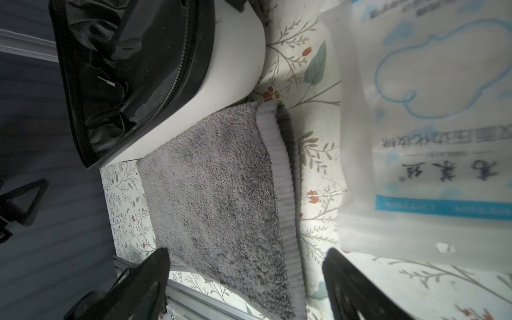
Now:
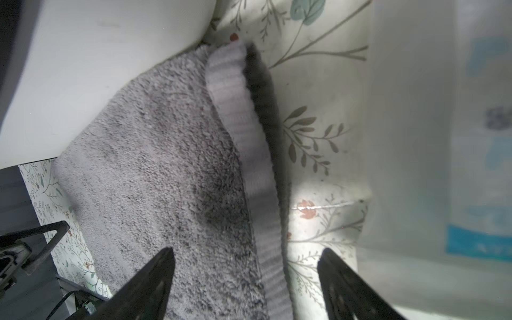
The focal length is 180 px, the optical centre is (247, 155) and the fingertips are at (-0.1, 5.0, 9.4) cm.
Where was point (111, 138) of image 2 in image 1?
[192, 146]
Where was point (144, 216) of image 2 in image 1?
[205, 198]
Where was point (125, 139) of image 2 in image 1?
[201, 147]
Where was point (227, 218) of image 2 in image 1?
[262, 196]
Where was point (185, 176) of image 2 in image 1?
[237, 170]
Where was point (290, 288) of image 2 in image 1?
[301, 253]
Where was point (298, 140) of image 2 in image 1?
[307, 152]
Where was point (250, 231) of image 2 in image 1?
[275, 205]
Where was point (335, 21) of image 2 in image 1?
[329, 85]
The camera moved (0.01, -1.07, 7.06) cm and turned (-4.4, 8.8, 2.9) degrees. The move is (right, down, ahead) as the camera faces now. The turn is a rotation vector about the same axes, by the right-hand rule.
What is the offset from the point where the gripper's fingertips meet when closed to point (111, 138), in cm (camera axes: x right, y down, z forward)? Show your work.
Match in image 1: (192, 146)
Lens distortion: small
Without the rotation = (192, 146) rotated by (4.4, -8.8, -2.9) degrees = (159, 135)
Shift in x = 159 − 111 = 48 px
Pixels from centre = 159 − 247 = -88 px
Depth = (focal length × move right − pixels from centre × move ahead) / shift = (180 × 0.01 − (-88) × 7.06) / 48 = (1.8 − (-621.28)) / 48 = 623.08 / 48 = 13.0 cm
Right of the camera = (x − centre x) × depth / focal length = (111 − 247) × 13.0 / 180 = -9.8 cm
Down from the camera = (y − centre y) × depth / focal length = (138 − 155) × 13.0 / 180 = -1.2 cm
Offset = (right, down, depth) − fingertips = (-9.8, -1.2, 13.0) − (-0.1, 5.0, 9.4) = (-9.7, -6.2, 3.6) cm
Would the fingertips close on that exact spot? no
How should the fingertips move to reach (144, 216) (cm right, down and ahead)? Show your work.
Match in image 1: (205, 198)
Lens distortion: small
Without the rotation = (205, 198) rotated by (4.4, -8.8, -2.9) degrees = (177, 188)
Shift in x = 177 − 144 = 33 px
Pixels from centre = 177 − 247 = -70 px
Depth = (focal length × move right − pixels from centre × move ahead) / shift = (180 × 0.01 − (-70) × 7.06) / 33 = (1.8 − (-494.2)) / 33 = 496 / 33 = 15.0 cm
Right of the camera ≈ -8.6 cm
Down from the camera ≈ 4.7 cm
Offset = (right, down, depth) − fingertips = (-8.6, 4.7, 15.0) − (-0.1, 5.0, 9.4) = (-8.5, -0.3, 5.6) cm
Would the fingertips close on that exact spot? no
